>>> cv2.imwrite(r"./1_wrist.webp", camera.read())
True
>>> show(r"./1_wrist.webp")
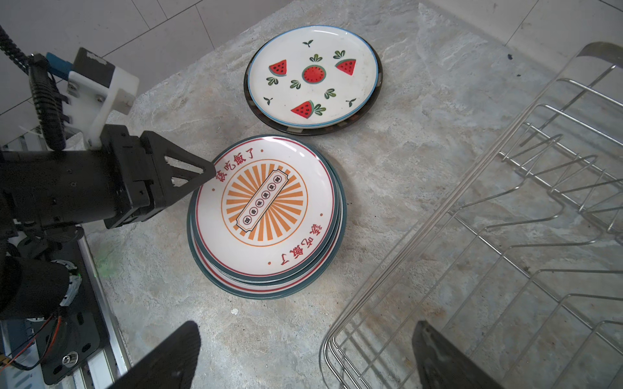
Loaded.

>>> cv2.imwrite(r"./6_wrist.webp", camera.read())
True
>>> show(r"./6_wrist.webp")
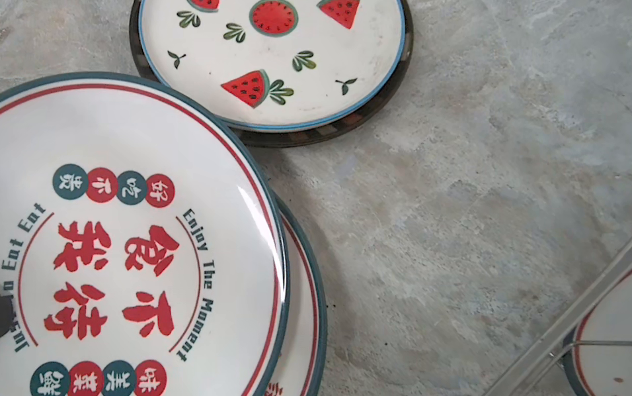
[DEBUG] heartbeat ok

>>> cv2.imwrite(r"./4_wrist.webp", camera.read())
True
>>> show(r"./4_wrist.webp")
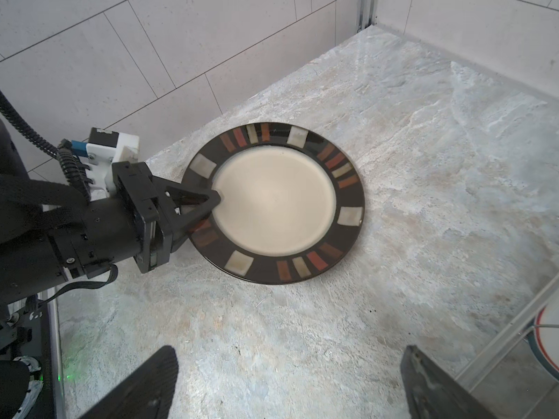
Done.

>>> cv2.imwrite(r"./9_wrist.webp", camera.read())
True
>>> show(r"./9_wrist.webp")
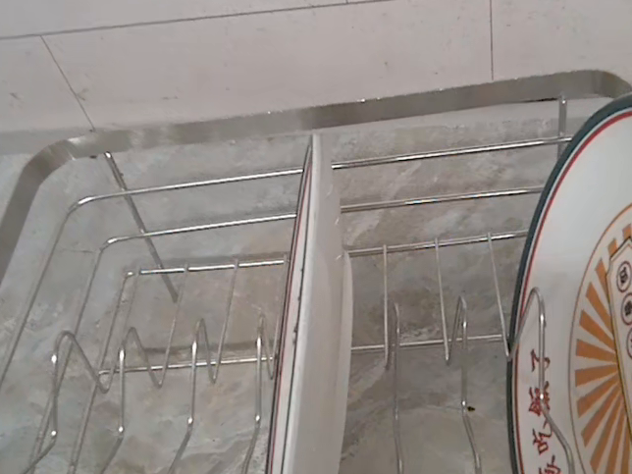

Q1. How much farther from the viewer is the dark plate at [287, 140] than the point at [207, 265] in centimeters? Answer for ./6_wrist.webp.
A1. 6.1 cm

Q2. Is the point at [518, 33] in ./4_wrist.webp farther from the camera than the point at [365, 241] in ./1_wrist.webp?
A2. yes

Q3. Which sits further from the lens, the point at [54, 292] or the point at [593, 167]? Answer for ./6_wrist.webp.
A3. the point at [593, 167]

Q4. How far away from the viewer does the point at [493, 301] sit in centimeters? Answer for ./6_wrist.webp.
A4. 31.9 cm

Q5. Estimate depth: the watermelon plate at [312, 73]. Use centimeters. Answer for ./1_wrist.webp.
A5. 36.4 cm

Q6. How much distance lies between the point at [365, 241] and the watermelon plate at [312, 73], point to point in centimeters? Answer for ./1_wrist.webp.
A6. 27.2 cm

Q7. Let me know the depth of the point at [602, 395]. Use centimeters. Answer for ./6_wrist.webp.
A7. 25.2 cm

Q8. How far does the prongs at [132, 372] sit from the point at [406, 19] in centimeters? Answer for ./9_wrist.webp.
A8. 28.3 cm

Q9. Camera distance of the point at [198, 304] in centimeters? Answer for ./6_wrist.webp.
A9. 24.0 cm

